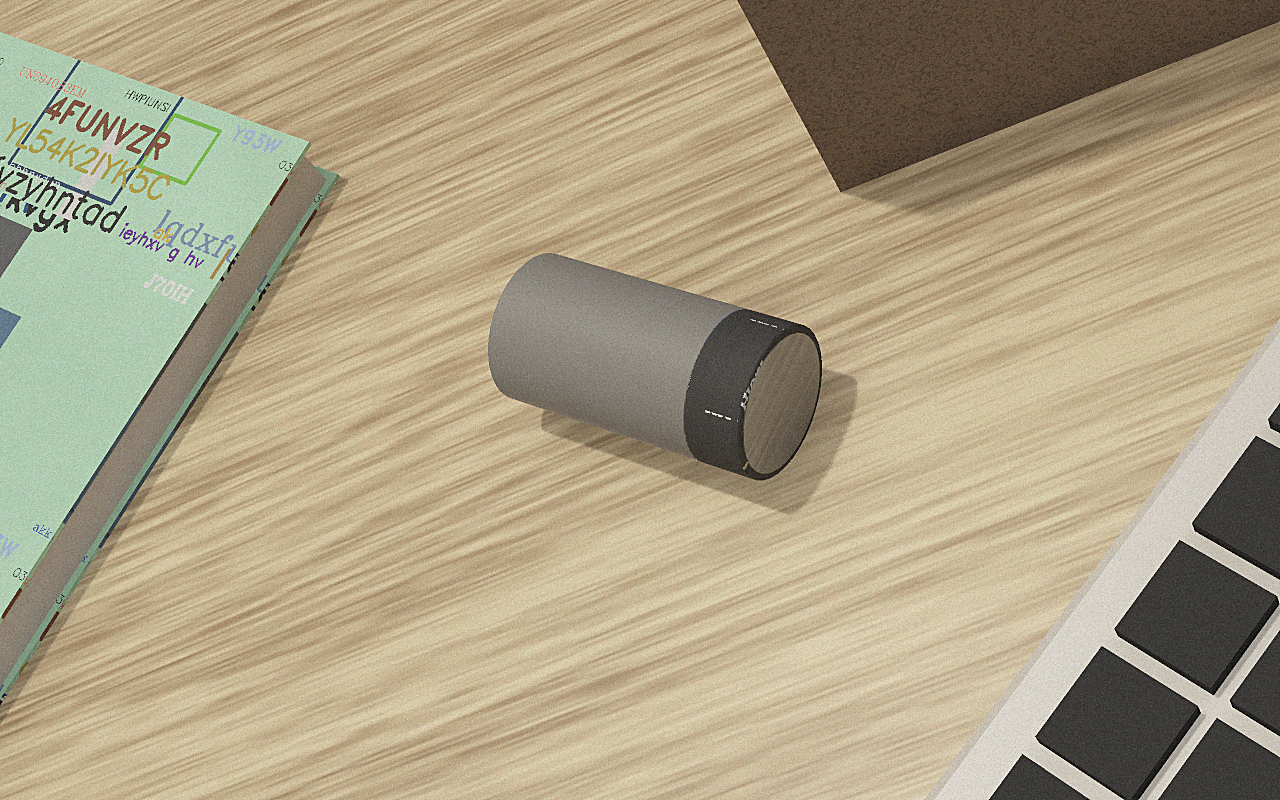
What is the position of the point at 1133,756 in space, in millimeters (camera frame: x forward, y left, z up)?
(292, -67, -49)

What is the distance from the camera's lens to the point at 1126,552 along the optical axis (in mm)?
309

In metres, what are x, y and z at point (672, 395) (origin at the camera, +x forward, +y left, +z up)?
(0.338, -0.005, 0.001)

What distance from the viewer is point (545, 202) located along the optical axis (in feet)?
1.297

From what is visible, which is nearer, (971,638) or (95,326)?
(971,638)

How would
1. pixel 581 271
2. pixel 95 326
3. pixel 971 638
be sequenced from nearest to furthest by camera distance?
pixel 971 638
pixel 581 271
pixel 95 326

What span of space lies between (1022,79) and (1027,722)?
113 mm

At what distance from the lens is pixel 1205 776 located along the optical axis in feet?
0.942

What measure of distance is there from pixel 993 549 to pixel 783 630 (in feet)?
0.116

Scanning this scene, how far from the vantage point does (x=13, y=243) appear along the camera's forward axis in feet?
1.390

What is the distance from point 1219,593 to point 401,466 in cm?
14.9

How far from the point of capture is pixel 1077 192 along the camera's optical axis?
0.355m

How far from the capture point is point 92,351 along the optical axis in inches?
15.86

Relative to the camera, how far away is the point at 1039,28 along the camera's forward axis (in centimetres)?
34.5

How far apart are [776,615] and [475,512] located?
0.198 feet

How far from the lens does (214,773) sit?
1.199 ft

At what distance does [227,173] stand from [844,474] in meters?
0.141

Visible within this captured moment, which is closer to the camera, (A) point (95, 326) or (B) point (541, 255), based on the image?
(B) point (541, 255)

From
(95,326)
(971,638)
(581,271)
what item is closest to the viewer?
(971,638)

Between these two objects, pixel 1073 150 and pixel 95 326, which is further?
pixel 95 326

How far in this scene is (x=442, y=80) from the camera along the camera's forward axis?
419mm

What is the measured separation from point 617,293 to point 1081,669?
9.8cm

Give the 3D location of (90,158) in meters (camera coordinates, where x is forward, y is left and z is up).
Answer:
(0.427, 0.110, 0.048)
